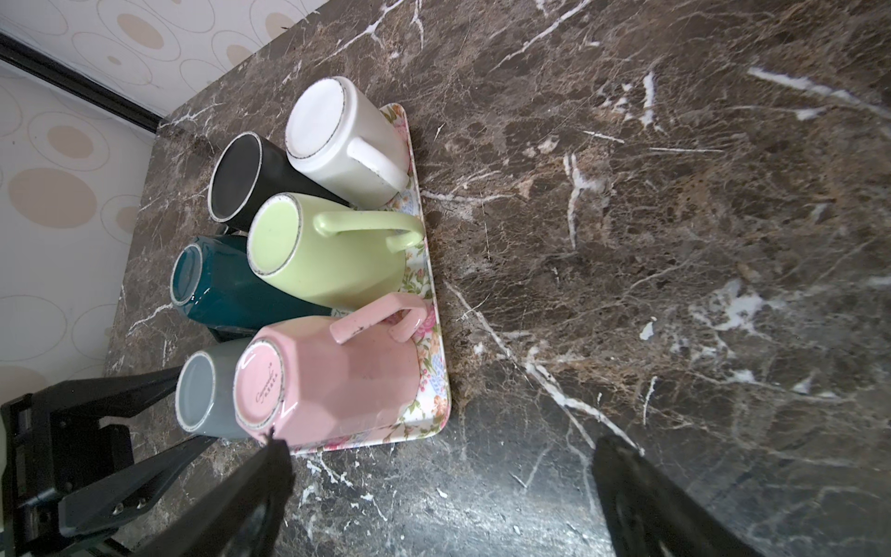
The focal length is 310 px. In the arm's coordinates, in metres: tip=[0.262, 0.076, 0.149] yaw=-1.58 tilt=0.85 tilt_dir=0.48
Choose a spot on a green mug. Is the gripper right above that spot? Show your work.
Green mug: at (326, 252)
Where the gripper would land: (540, 405)
Error right in the picture ~ -0.119 m
Error up in the picture ~ 0.094 m
Picture right, in the arm's axes = (cos(yaw), sin(yaw)) = (cos(-1.58), sin(-1.58)) = (-0.009, -1.000)
Picture up, in the arm's axes = (-sin(yaw), cos(yaw)) = (1.000, -0.009)
Move = error right * picture right + error up * picture up = -0.119 * (-0.009, -1.000) + 0.094 * (1.000, -0.009) = (0.095, 0.118) m
New position = tip + move = (0.262, 0.076) + (0.095, 0.118) = (0.357, 0.194) m
Distance to move = sqrt(0.095**2 + 0.118**2) = 0.151 m
Lined up (within 0.02 m)? 0.151 >= 0.02, so no
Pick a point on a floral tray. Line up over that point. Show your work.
Floral tray: at (422, 420)
Where the gripper would land: (540, 405)
Error right in the picture ~ -0.091 m
Error up in the picture ~ -0.015 m
Picture right, in the arm's axes = (cos(yaw), sin(yaw)) = (cos(-1.58), sin(-1.58)) = (-0.009, -1.000)
Picture up, in the arm's axes = (-sin(yaw), cos(yaw)) = (1.000, -0.009)
Move = error right * picture right + error up * picture up = -0.091 * (-0.009, -1.000) + (-0.015) * (1.000, -0.009) = (-0.014, 0.091) m
New position = tip + move = (0.262, 0.076) + (-0.014, 0.091) = (0.248, 0.167) m
Distance to move = sqrt((-0.014)**2 + 0.091**2) = 0.092 m
Lined up before the move (within 0.02 m)? 0.092 >= 0.02, so no
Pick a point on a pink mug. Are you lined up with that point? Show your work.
Pink mug: at (326, 374)
Where the gripper would land: (540, 405)
Error right in the picture ~ -0.100 m
Error up in the picture ~ 0.019 m
Picture right, in the arm's axes = (cos(yaw), sin(yaw)) = (cos(-1.58), sin(-1.58)) = (-0.009, -1.000)
Picture up, in the arm's axes = (-sin(yaw), cos(yaw)) = (1.000, -0.009)
Move = error right * picture right + error up * picture up = -0.100 * (-0.009, -1.000) + 0.019 * (1.000, -0.009) = (0.020, 0.100) m
New position = tip + move = (0.262, 0.076) + (0.020, 0.100) = (0.282, 0.176) m
Distance to move = sqrt(0.020**2 + 0.100**2) = 0.102 m
Lined up (within 0.02 m)? 0.102 >= 0.02, so no
